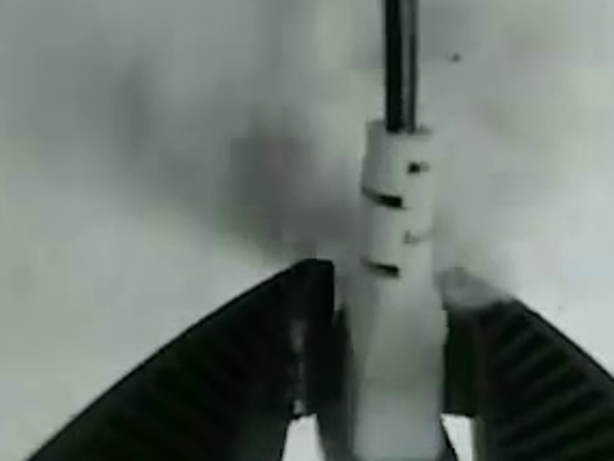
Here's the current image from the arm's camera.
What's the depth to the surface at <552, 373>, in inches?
about 4 in
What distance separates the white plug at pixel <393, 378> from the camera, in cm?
about 11 cm
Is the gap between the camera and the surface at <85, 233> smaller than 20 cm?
yes
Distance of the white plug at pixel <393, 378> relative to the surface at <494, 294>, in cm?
about 2 cm
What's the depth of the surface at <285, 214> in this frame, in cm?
about 13 cm
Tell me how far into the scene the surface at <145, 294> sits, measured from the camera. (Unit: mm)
about 132 mm
